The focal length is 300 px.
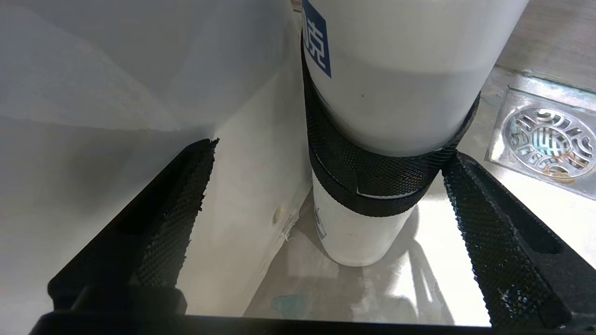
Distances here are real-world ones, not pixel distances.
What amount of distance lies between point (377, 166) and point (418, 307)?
0.164 meters

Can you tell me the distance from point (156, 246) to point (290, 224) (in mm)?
177

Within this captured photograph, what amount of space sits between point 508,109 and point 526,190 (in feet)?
0.281

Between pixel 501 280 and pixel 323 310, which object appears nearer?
pixel 501 280

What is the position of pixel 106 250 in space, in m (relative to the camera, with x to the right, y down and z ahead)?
(-0.046, 0.020, 0.071)

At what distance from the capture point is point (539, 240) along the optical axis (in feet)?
0.254

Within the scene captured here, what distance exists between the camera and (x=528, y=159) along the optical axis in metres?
0.262

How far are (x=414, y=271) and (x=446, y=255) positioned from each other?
0.028 m

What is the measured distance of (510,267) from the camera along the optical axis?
7.8 cm

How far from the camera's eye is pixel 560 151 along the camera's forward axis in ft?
0.862

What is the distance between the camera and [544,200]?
24.4cm

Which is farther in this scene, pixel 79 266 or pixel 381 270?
pixel 381 270

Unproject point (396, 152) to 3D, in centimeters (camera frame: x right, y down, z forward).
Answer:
(3.2, -0.5, 9.8)

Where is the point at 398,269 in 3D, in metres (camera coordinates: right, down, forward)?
(0.077, 0.078, 0.229)

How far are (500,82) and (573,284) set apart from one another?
30.0 centimetres

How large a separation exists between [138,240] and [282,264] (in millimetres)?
177

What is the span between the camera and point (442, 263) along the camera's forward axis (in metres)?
0.229

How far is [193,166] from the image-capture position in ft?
0.337

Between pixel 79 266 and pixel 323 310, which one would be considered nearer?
pixel 79 266

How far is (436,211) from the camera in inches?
9.74

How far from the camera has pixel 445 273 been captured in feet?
0.738
